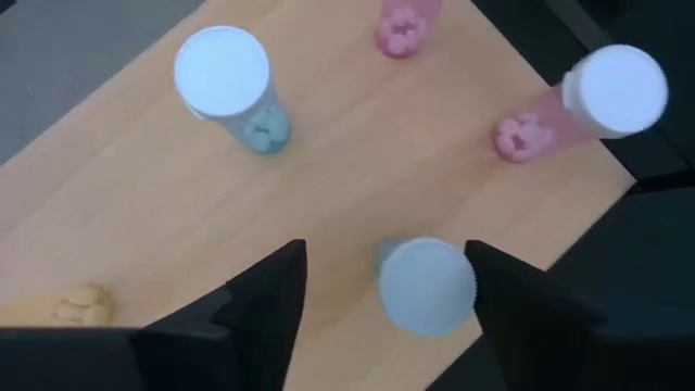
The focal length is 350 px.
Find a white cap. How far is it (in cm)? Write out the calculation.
Position in the image: (614, 85)
Opposite edges: (586, 58), (650, 126)
Span in pixels = sqrt((650 - 586)**2 + (126 - 58)**2) = 93 px
Physical span ~ 2.7 cm
Depth = focal length * physical span / span in pixels = 350 * 2.7 / 93 = 10.2 cm
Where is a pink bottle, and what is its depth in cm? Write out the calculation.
Position in the image: (404, 39)
Opposite edges: (377, 29), (430, 29)
Span in pixels = 430 - 377 = 53 px
Physical span ~ 2.3 cm
Depth = focal length * physical span / span in pixels = 350 * 2.3 / 53 = 15.2 cm
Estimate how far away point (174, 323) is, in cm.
6.1
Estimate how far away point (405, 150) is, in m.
0.156
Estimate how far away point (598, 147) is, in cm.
15.9
